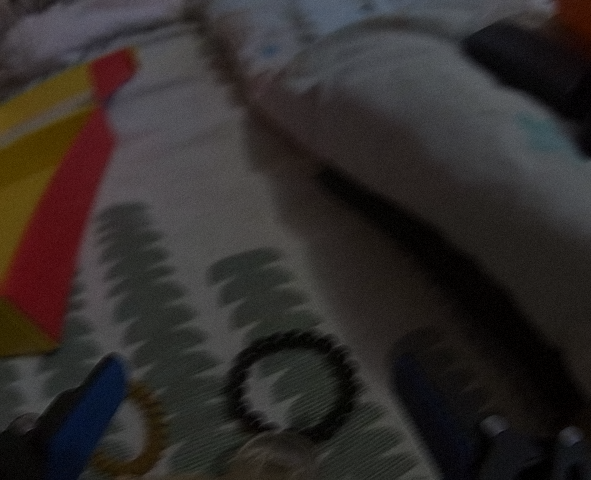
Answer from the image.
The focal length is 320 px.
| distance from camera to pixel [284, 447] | 4.4 in. |
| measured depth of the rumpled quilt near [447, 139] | 5.7 in. |
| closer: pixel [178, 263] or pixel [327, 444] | Pixel [327, 444]. |
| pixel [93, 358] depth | 6.0 in. |
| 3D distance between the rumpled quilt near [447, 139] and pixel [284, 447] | 6.3 in. |
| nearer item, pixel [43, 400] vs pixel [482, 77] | Pixel [43, 400]. |
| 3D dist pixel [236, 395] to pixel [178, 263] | 3.7 in. |
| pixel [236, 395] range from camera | 5.7 in. |
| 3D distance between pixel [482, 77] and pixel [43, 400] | 13.3 in. |
